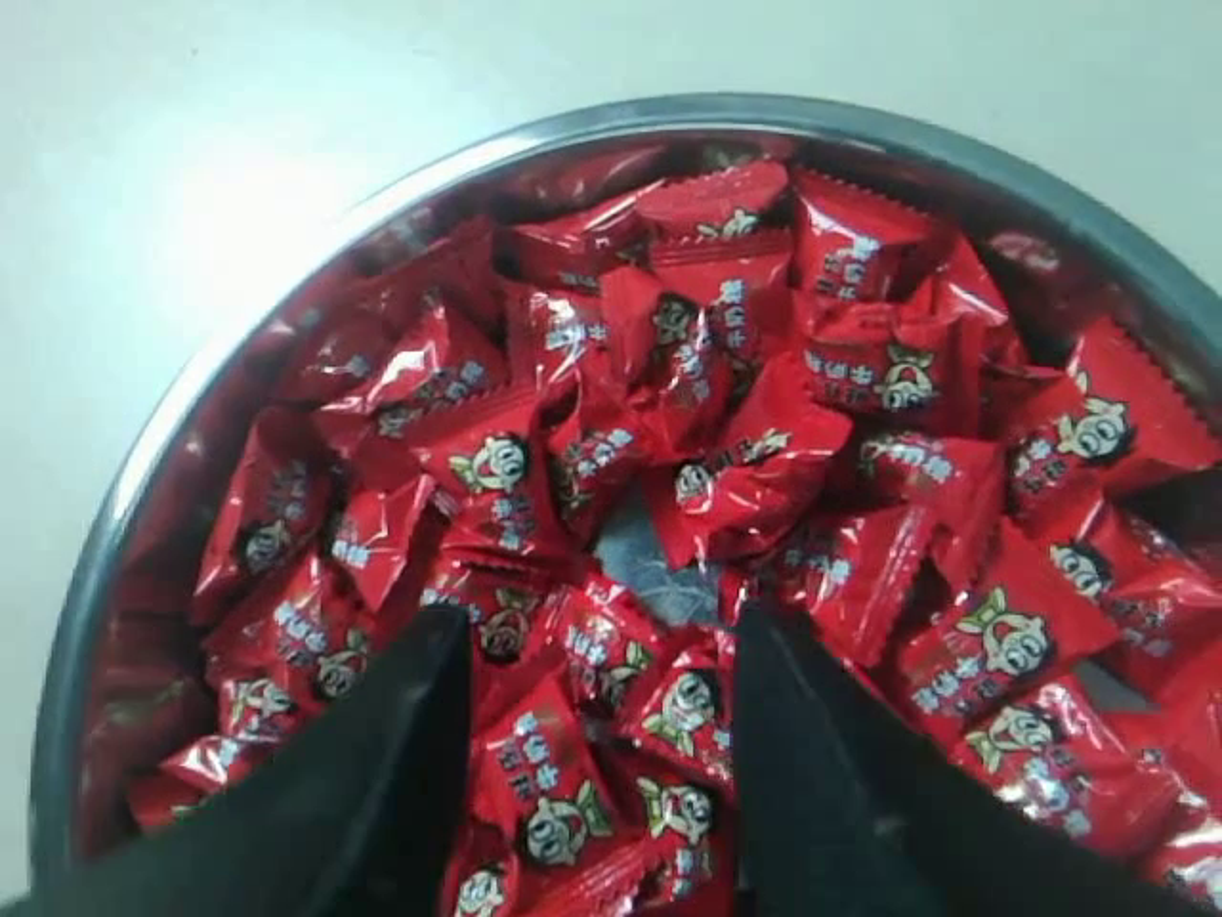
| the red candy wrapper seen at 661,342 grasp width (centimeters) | 2.0 |
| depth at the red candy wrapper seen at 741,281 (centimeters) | 19.0 |
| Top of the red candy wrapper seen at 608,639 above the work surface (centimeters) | 2.2 |
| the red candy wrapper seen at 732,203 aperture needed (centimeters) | 1.4 |
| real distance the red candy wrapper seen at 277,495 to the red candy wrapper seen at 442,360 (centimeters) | 4.6 |
